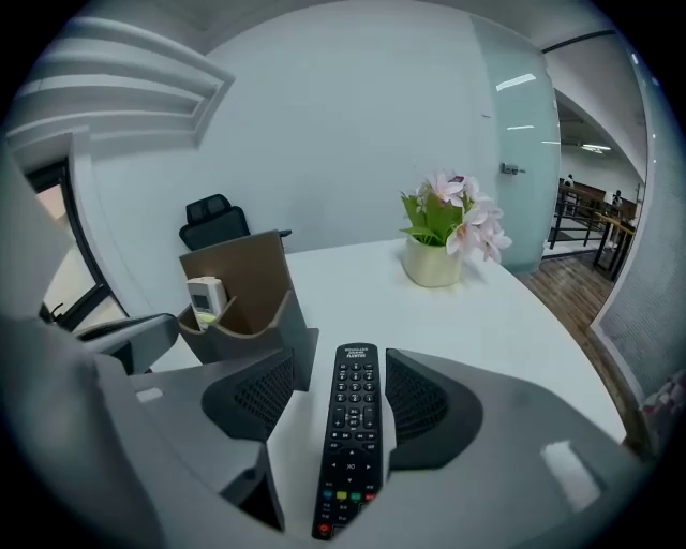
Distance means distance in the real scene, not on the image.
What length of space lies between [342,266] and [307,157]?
0.985 m

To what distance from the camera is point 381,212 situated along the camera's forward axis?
1121 mm

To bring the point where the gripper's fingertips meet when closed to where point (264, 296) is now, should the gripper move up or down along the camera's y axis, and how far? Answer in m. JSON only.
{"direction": "up", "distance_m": 0.026}

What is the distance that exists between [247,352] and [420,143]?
1.327m

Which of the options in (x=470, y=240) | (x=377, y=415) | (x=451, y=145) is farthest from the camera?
(x=451, y=145)

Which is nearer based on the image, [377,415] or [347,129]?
[377,415]

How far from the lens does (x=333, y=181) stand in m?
1.036

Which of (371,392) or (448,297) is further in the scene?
(448,297)

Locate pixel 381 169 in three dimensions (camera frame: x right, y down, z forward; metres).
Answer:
(0.264, -0.690, 0.969)

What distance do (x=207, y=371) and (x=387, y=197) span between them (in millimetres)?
1220

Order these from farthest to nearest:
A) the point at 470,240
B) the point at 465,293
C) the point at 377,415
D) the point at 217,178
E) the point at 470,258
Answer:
the point at 217,178
the point at 470,258
the point at 465,293
the point at 470,240
the point at 377,415

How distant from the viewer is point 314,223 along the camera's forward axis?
1.204 meters

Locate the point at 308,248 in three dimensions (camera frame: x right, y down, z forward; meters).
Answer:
(-0.281, -0.200, 1.319)

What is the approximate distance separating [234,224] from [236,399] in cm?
142.4

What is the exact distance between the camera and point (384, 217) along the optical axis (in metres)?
1.133

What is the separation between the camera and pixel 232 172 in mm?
1023

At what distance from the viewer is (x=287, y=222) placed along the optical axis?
3.990 ft

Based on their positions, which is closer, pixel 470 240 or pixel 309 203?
pixel 470 240

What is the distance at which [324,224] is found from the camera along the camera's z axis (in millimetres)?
1203

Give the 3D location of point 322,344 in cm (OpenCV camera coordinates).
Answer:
(-2.8, 10.3, 21.6)

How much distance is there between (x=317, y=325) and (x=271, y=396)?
18.6 centimetres

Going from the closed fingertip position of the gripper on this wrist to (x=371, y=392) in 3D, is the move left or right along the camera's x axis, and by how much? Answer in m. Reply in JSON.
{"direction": "right", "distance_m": 0.036}

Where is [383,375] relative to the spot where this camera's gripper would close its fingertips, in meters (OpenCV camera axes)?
(0.054, 0.064, 0.055)

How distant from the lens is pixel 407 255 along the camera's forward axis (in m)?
0.314

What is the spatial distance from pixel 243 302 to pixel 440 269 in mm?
298

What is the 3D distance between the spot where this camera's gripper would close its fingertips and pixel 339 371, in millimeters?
76

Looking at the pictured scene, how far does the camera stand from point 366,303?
273 millimetres
